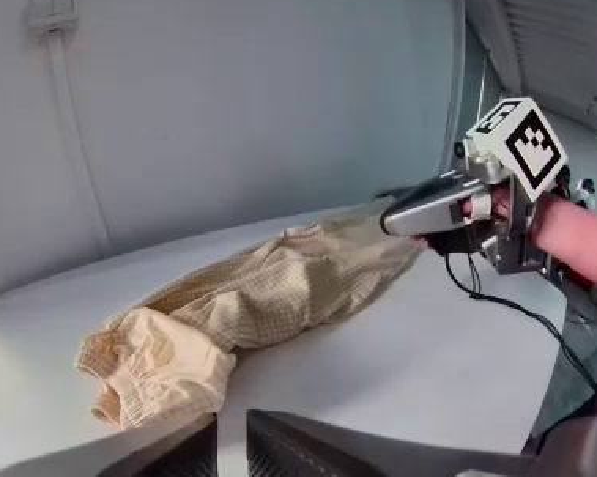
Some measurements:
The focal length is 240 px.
(1) Tell me which of the spot at pixel x=326, y=269 and the spot at pixel x=122, y=195 is more distant from the lens.
Solution: spot at pixel x=122, y=195
(2) What's the camera depth reading for the spot at pixel x=122, y=359 (cm)? No need to be exact. Leave out the unit.
Solution: 17
(3) How far does the spot at pixel x=74, y=309 lie from the point of view of this shot (cm)? No need to be exact. Leave out the unit.
Solution: 25
(4) How far into the scene is the spot at pixel x=153, y=221, counting from the camera (cm)? No need to be exact. Leave out the unit.
Solution: 48
(5) What's the distance to the spot at pixel x=68, y=343 from the camera position (cm)? No need to be exact. Leave out the unit.
Solution: 19
